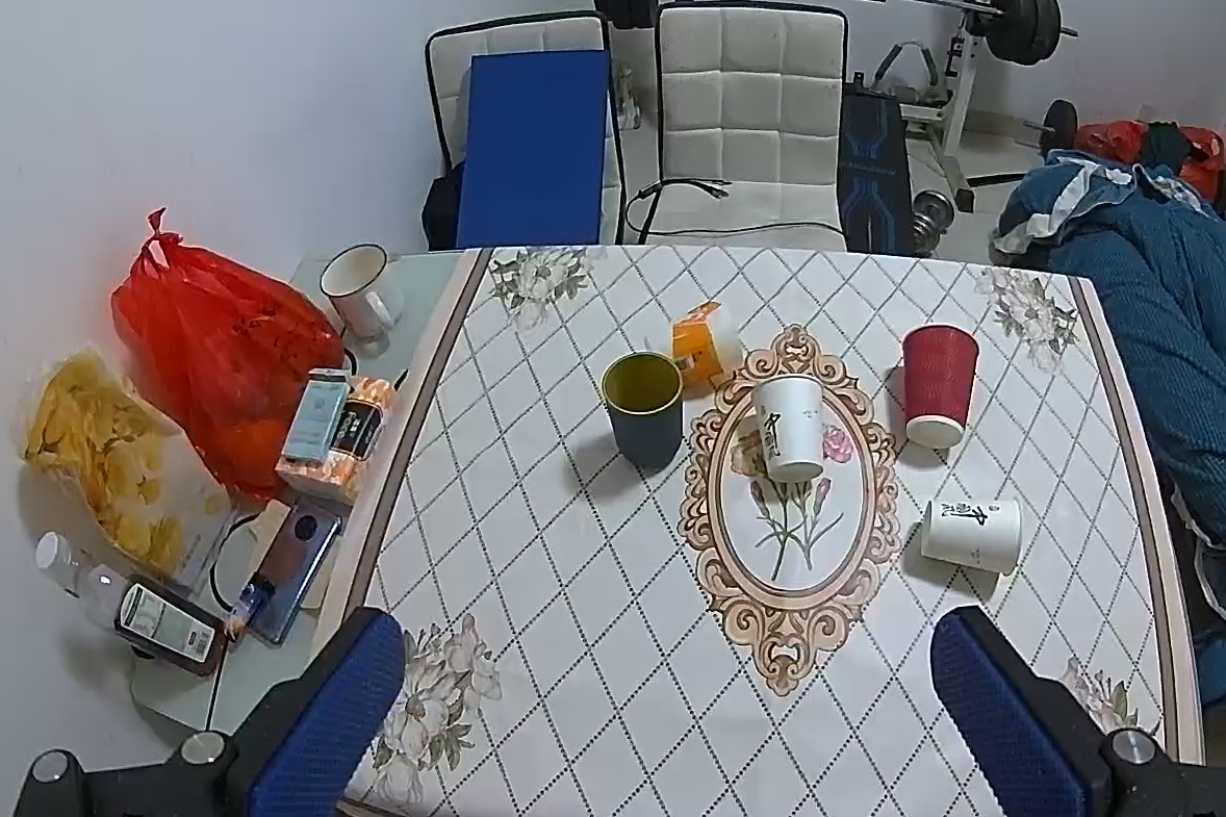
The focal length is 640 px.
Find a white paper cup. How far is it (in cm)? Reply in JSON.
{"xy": [790, 430], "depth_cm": 59.3}
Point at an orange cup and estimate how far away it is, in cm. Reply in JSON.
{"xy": [701, 352], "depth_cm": 64.6}
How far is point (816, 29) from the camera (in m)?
1.10
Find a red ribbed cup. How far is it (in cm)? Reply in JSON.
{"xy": [939, 383], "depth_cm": 60.5}
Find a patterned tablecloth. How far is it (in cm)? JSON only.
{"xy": [559, 654], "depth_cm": 54.3}
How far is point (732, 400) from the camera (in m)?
0.69
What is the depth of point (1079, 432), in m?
0.64
